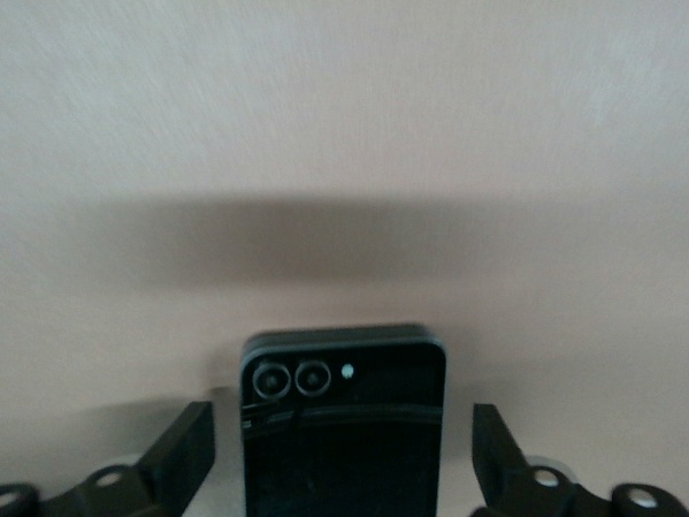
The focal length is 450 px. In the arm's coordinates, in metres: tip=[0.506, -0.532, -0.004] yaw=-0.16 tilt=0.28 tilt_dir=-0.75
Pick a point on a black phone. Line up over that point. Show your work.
Black phone: pixel (341, 404)
Going straight down, the gripper lands at: (343, 414)
Offset right in the picture ≈ -0.003 m
Offset up in the picture ≈ 0.012 m
Picture right, in the arm's axes = (cos(yaw), sin(yaw)) = (cos(-0.16), sin(-0.16)) = (0.987, -0.159)
Picture up, in the arm's axes = (-sin(yaw), cos(yaw)) = (0.159, 0.987)
Move = offset right × picture right + offset up × picture up = -0.003 × (0.987, -0.159) + 0.012 × (0.159, 0.987) = (-0.001, 0.012) m
Target = tip + move = (0.506, -0.532) + (-0.001, 0.012) = (0.505, -0.520) m
Length of the move = √((-0.001)² + 0.012²) = 0.012 m
Lined up before moving (within 0.02 m)? 0.012 < 0.02, so yes
